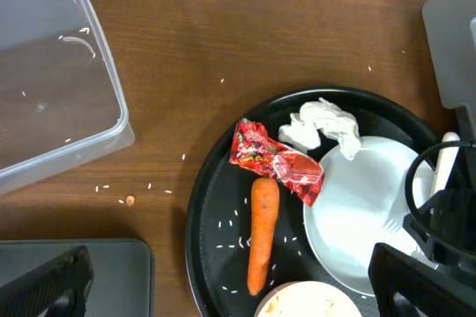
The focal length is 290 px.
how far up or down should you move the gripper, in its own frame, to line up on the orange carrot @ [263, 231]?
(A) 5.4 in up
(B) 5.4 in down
(B) 5.4 in down

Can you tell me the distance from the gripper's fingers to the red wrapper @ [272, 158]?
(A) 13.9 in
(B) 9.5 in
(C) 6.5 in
(B) 9.5 in

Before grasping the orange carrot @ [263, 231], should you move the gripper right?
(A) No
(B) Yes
(B) Yes

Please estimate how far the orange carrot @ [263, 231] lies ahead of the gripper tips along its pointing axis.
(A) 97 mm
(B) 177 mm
(B) 177 mm

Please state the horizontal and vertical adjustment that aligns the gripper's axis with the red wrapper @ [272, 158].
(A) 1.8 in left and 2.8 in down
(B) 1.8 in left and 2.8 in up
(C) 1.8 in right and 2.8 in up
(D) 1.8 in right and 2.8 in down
(D) 1.8 in right and 2.8 in down

